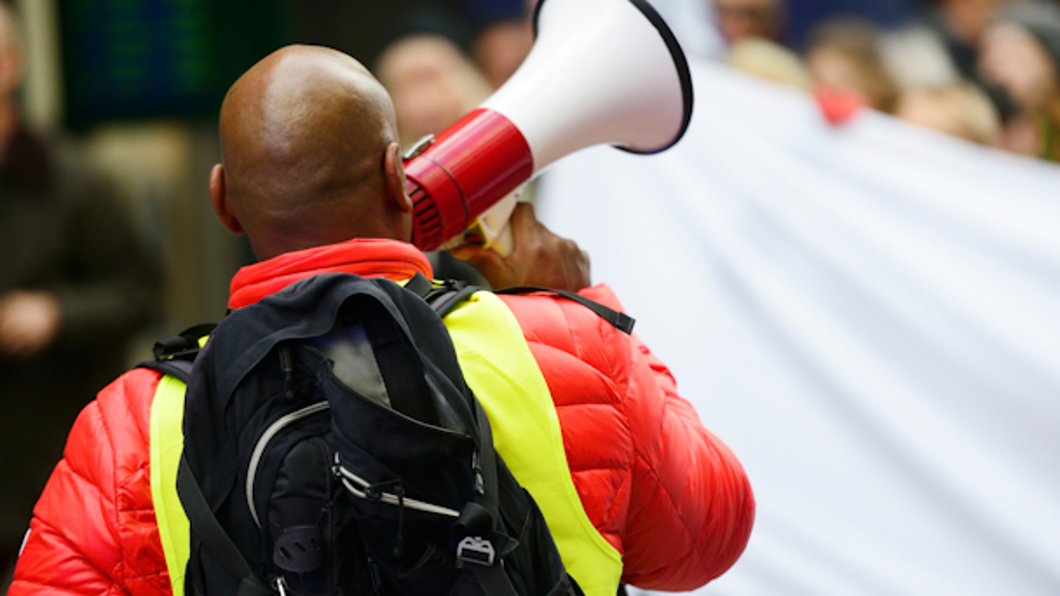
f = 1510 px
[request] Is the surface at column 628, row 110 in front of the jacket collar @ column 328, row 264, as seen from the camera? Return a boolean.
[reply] False
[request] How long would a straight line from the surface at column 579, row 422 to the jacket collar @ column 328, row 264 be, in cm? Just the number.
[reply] 29.3
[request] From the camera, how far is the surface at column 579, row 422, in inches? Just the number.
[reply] 59.1
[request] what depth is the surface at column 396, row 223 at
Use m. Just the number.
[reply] 1.556
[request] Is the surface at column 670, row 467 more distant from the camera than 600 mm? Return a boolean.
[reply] True
